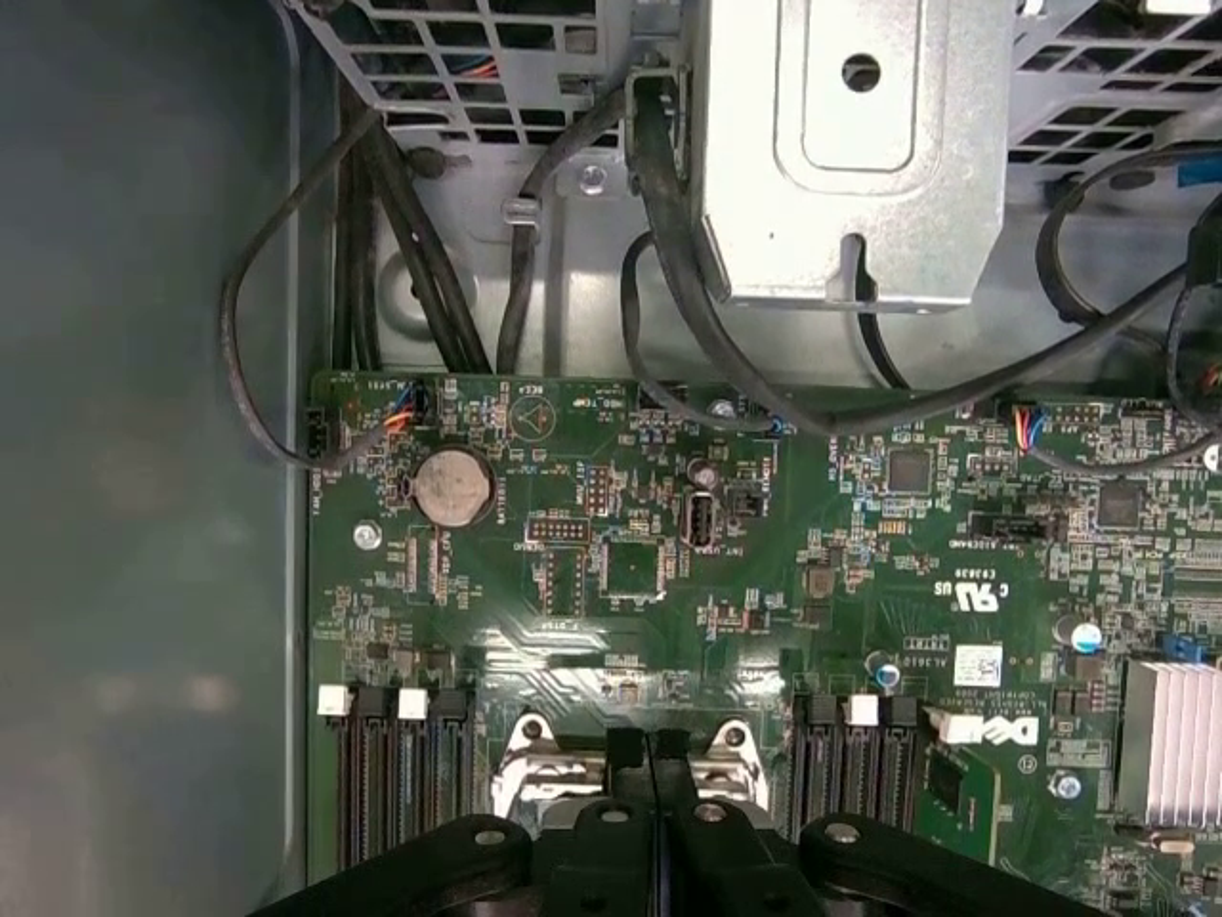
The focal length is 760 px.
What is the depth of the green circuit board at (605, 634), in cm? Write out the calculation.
Actual size ≈ 22.7 cm
Opposite edges: (311, 622), (1133, 657)
Size in pixels = sqrt((1133 - 311)^2 + (657 - 622)^2) = 823 px
Depth = focal length * actual size / size in pixels = 760 * 22.7 / 823 = 21.0 cm
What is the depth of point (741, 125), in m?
0.12
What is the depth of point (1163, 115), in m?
0.17
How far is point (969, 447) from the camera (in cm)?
20.4
